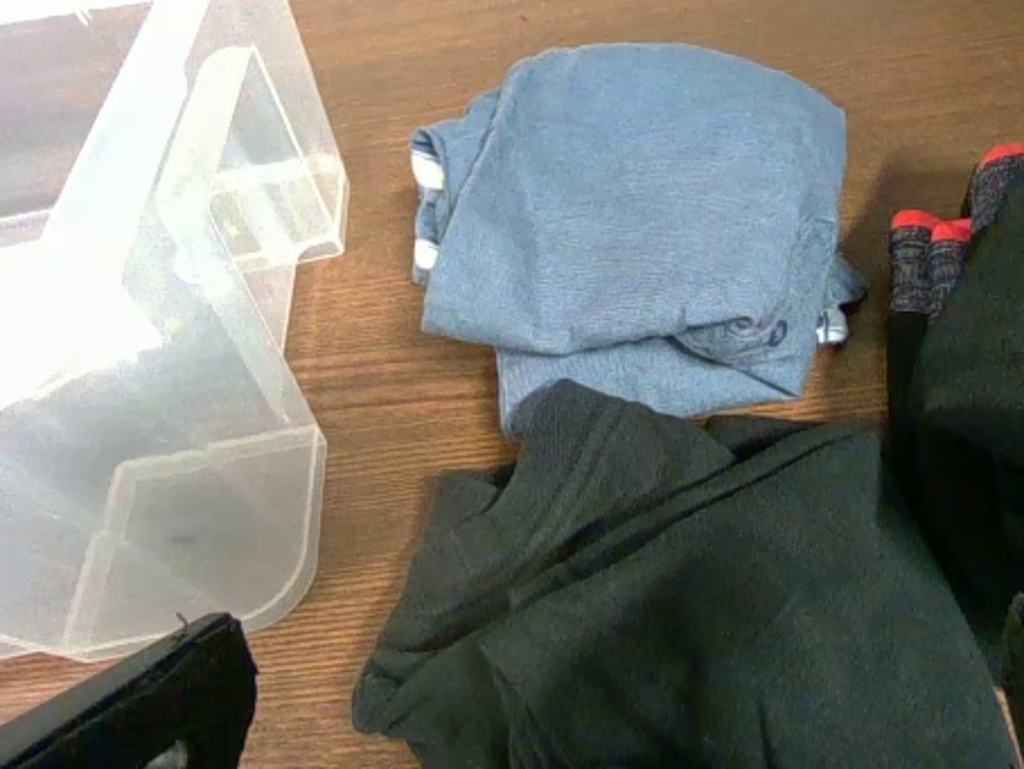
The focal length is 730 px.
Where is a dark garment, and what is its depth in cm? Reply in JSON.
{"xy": [698, 614], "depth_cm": 16.8}
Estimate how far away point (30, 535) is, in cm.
15.6
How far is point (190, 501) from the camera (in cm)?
18.0
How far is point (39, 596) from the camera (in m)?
0.180
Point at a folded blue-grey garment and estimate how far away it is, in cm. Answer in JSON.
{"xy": [639, 219], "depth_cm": 24.8}
